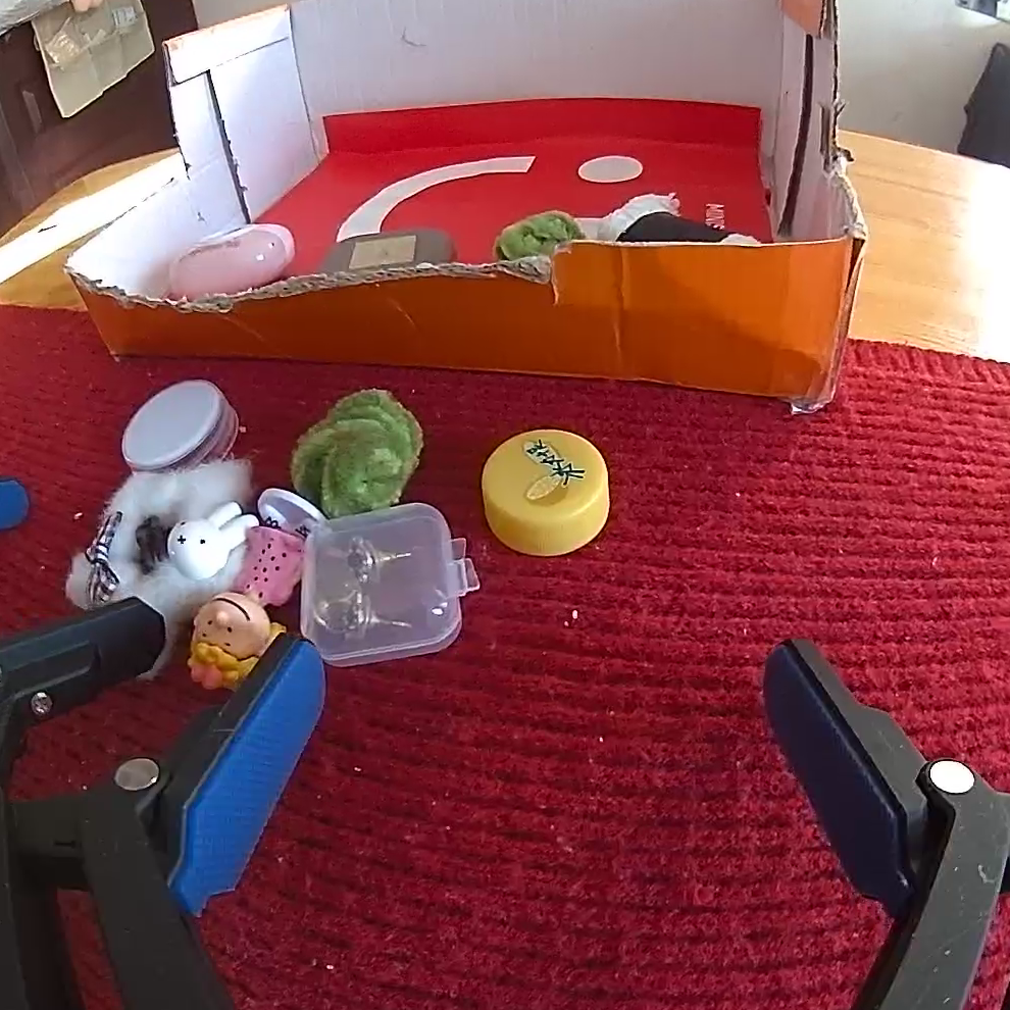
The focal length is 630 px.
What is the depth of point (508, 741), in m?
0.116
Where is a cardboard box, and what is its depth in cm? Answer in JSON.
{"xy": [281, 96], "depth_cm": 29.1}
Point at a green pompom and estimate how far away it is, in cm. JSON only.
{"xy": [354, 460], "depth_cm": 13.4}
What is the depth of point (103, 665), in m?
0.107
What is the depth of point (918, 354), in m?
0.184
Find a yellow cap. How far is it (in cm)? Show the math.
Pixel: (542, 478)
Opposite edges: (483, 492), (608, 492)
Apparent span = 608 - 483 = 125 px
Actual span: about 2.8 cm
Depth = focal length * actual span / apparent span = 630 * 2.8 / 125 = 14.1 cm
